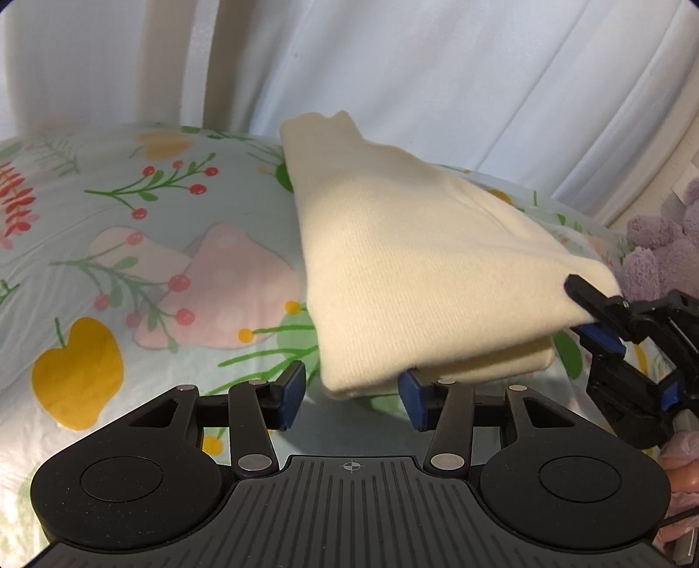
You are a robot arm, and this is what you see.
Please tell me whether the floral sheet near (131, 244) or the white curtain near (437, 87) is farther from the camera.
The white curtain
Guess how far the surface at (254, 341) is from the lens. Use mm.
173 mm
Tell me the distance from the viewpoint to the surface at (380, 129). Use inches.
15.3 in
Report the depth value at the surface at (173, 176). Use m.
0.224 m
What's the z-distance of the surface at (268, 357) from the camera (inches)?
6.7 in
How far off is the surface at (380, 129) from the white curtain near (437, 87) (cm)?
9.4 cm
